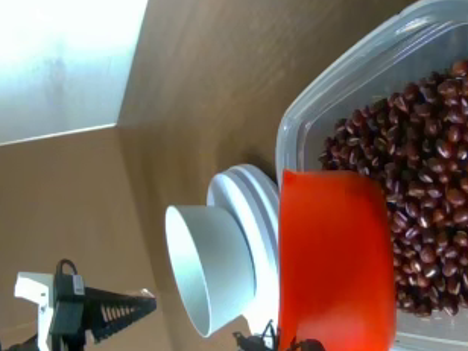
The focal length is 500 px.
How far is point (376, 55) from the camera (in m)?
0.166
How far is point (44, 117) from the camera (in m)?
1.042
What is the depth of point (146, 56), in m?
0.781
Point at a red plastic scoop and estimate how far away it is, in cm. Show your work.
Position in the image: (335, 234)
Opposite edges: (281, 271), (392, 271)
Size in pixels = 392 - 281 = 111 px
Real size ≈ 3.0 cm
Depth = focal length × real size / size in pixels = 500 × 3.0 / 111 = 13.5 cm
